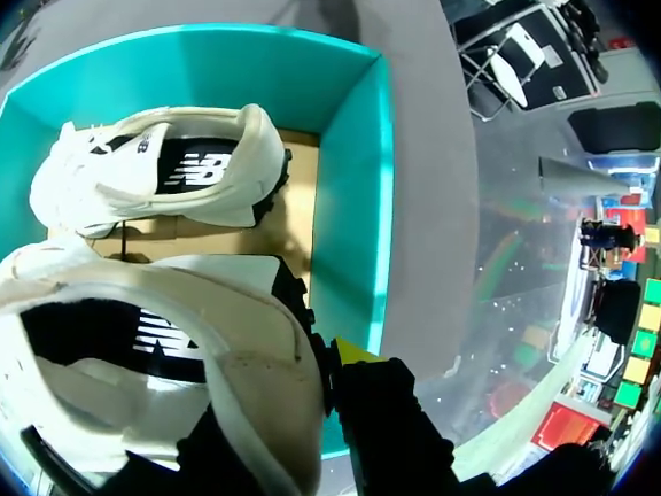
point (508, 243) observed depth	147 centimeters.
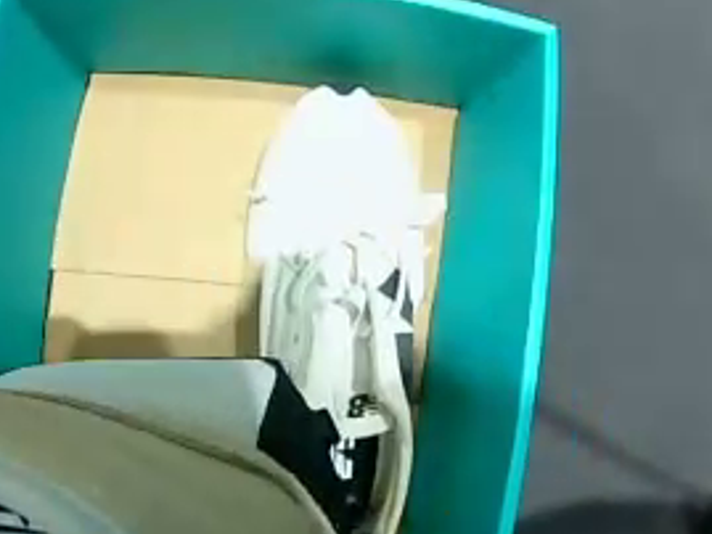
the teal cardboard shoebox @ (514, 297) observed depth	27 centimeters.
